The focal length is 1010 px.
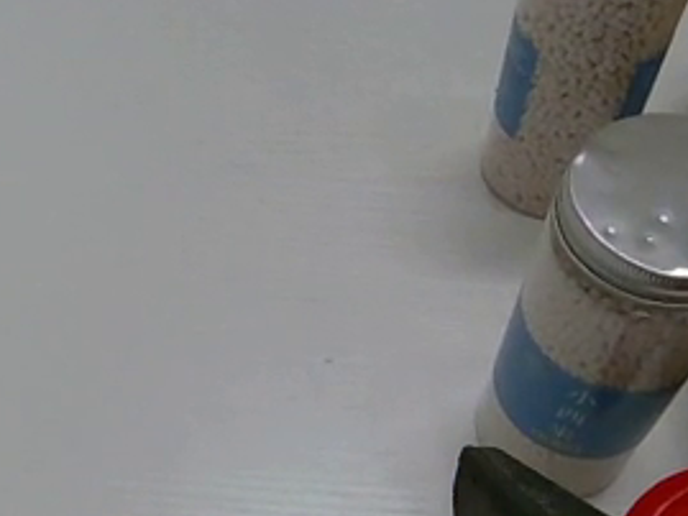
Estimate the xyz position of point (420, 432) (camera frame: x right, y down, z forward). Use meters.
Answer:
(0.030, 0.070, 0.401)

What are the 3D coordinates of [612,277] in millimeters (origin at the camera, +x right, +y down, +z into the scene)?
(70, 6, 277)

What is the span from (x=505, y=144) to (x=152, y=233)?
0.158m

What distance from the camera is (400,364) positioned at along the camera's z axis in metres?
0.418

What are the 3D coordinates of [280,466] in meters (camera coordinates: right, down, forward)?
(-0.025, 0.082, 0.390)

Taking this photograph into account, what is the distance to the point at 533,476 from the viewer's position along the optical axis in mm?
128

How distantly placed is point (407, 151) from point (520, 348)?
6.79 inches

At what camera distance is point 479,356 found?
1.384ft

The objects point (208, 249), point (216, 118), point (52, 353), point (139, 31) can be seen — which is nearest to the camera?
point (52, 353)

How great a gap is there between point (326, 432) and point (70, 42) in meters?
0.256

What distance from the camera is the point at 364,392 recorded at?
41.0cm

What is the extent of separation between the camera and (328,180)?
1.549 ft

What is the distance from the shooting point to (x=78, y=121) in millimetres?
489

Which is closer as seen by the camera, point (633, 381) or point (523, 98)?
point (633, 381)

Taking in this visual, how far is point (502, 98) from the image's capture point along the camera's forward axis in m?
0.434

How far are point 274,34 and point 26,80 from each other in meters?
0.129

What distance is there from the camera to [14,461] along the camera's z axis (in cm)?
38.4

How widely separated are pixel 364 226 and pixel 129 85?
0.144 meters

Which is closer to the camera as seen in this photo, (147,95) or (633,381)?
(633,381)

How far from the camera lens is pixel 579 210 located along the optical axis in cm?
27.9

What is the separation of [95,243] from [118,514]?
0.131 meters

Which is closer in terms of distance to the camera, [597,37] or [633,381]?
[633,381]

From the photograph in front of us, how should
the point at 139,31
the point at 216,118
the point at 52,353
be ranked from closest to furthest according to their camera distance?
1. the point at 52,353
2. the point at 216,118
3. the point at 139,31
